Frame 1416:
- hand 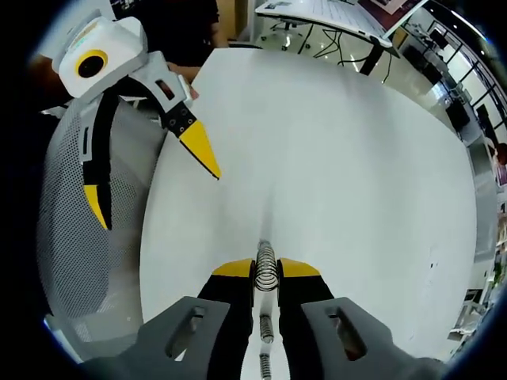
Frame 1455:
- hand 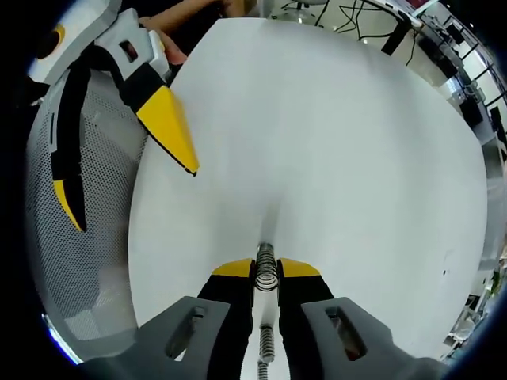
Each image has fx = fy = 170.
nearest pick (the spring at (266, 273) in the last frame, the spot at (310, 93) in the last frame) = spring at (266, 273) in the last frame
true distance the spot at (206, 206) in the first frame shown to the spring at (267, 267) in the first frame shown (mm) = 133
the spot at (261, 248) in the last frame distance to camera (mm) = 157
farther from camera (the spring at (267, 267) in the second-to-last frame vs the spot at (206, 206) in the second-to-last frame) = spot at (206, 206) in the second-to-last frame
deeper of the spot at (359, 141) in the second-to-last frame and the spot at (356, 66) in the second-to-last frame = spot at (356, 66) in the second-to-last frame
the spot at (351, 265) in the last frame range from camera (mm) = 158
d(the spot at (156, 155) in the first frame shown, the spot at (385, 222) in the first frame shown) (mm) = 397
